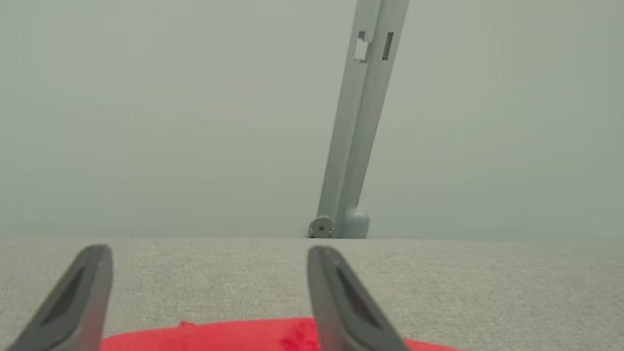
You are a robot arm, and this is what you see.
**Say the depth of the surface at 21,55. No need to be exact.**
Around 56 centimetres

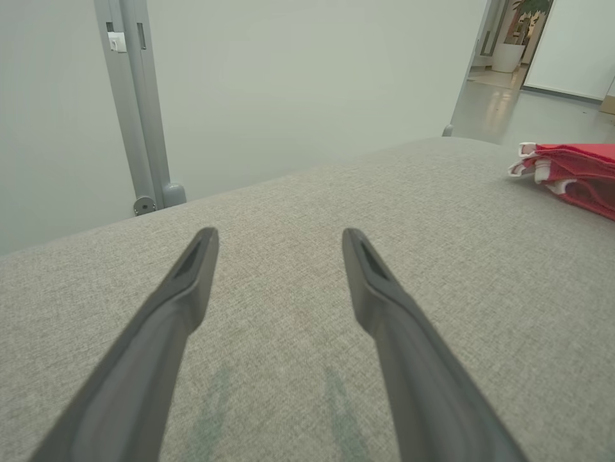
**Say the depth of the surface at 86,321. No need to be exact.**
Around 15 centimetres

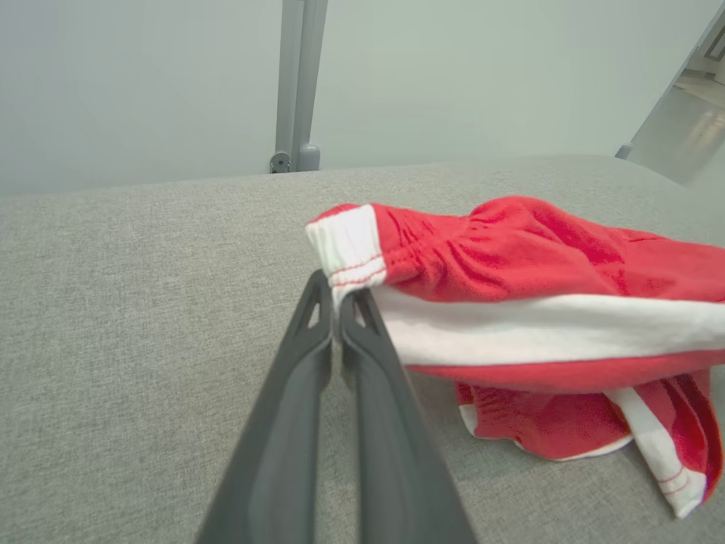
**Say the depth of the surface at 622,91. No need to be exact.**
Around 91 centimetres

